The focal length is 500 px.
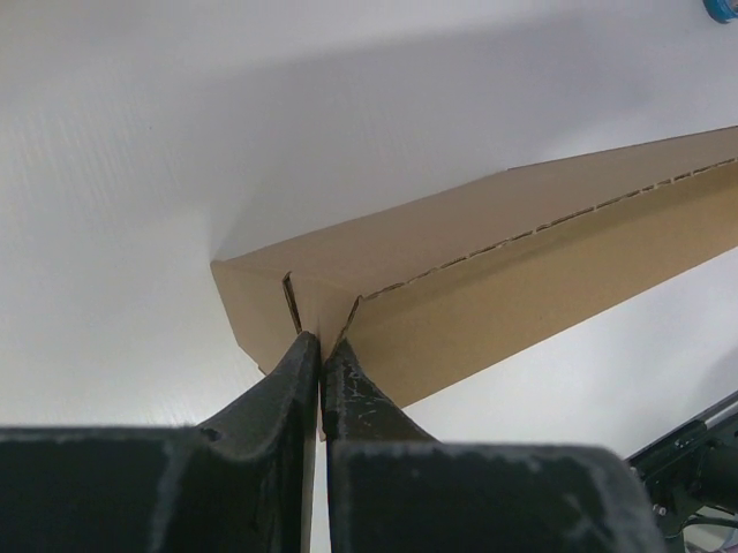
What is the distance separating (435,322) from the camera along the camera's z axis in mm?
185

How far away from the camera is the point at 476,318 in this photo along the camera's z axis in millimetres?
194

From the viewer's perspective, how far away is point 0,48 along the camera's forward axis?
0.275 meters

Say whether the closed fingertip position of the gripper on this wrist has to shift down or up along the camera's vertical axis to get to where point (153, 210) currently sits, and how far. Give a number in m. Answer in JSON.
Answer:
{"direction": "up", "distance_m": 0.061}

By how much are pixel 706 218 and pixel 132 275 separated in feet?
1.056

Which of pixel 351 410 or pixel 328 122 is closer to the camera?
pixel 351 410

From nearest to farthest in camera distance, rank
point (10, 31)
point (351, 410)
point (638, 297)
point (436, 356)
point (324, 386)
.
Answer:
point (351, 410)
point (324, 386)
point (436, 356)
point (10, 31)
point (638, 297)

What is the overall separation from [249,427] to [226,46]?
0.319m

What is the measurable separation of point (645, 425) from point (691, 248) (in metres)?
0.341

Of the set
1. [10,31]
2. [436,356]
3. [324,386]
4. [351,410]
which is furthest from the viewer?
[10,31]

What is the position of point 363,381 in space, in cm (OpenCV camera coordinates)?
(-0.1, 2.1, 10.0)

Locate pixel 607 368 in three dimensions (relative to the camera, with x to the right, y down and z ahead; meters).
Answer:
(0.230, 0.089, 0.489)

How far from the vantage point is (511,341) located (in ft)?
0.665

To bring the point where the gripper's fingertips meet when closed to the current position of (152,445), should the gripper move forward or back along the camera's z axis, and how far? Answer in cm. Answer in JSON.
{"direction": "back", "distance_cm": 11.6}

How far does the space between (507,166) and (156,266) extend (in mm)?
294

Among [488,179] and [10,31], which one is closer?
[10,31]

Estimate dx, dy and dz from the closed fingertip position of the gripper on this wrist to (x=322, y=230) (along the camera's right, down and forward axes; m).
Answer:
(-0.020, -0.050, 0.193)

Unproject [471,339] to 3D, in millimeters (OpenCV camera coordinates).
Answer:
(39, 24, 193)

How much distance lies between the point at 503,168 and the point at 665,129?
0.697 ft

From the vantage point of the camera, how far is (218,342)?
1.091 feet

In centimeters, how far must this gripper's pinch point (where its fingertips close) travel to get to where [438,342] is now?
5.4

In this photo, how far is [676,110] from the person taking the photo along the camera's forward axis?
0.519 m

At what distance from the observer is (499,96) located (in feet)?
1.396

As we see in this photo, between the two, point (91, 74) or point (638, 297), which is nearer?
point (91, 74)

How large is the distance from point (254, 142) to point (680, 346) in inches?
18.92

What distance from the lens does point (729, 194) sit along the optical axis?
0.255 m

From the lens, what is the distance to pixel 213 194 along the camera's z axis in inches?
12.92
